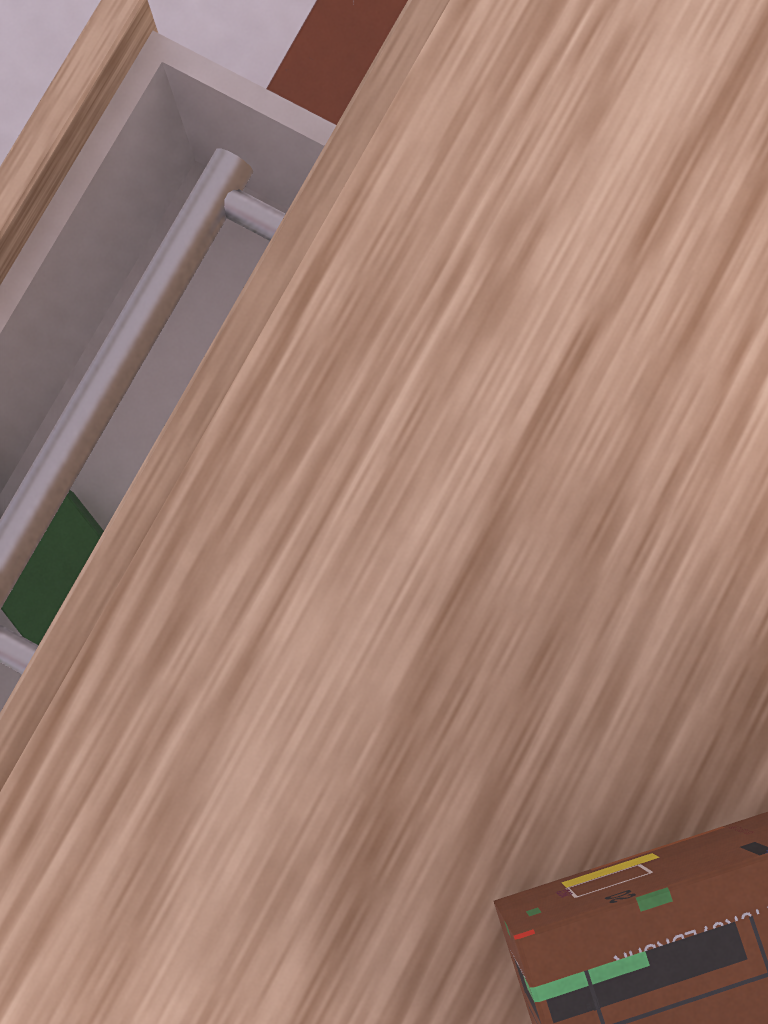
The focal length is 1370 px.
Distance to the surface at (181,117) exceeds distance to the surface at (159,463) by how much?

about 206mm

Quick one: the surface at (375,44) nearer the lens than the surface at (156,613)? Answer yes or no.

no

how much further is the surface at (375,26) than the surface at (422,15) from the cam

about 654mm

